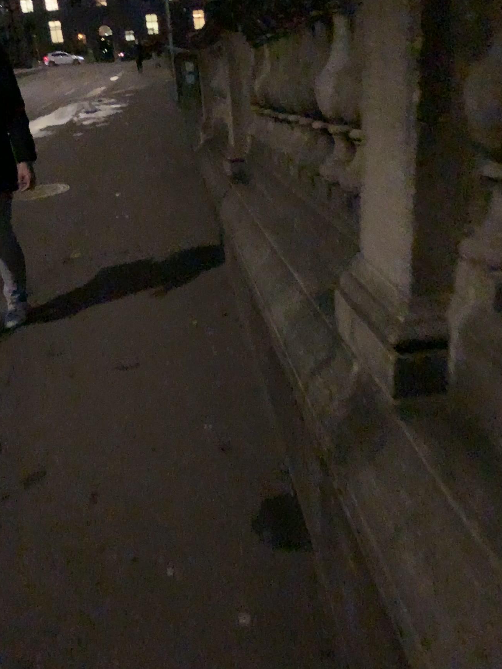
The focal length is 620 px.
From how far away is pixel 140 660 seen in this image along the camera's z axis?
149 cm

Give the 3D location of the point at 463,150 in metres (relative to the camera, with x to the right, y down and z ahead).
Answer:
(0.35, -0.30, 1.02)

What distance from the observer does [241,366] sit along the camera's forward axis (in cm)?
274

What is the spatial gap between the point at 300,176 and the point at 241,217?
78 cm

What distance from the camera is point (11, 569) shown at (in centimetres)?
179

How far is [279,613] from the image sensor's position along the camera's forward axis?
5.14ft

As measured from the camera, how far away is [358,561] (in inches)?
46.0

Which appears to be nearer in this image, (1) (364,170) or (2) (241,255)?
(1) (364,170)

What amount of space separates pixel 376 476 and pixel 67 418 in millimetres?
1687

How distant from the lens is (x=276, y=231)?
2.67 meters

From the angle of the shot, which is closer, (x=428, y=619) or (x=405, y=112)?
(x=428, y=619)

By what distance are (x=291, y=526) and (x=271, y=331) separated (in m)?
0.61

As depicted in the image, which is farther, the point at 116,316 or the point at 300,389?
the point at 116,316

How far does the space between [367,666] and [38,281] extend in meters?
3.44

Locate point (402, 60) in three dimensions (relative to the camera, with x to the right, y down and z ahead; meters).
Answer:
(0.26, -0.48, 1.08)

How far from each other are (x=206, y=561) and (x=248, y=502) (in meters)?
0.25

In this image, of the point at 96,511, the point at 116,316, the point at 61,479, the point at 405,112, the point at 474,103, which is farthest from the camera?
the point at 116,316

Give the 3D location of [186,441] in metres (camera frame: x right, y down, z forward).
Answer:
(-0.24, 0.39, 2.27)

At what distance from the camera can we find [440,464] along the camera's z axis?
1020mm

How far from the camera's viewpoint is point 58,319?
3.47 metres

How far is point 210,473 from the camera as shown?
2087 millimetres

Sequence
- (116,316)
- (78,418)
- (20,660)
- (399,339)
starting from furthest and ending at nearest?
(116,316) > (78,418) > (20,660) > (399,339)

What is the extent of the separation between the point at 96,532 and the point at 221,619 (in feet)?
1.74
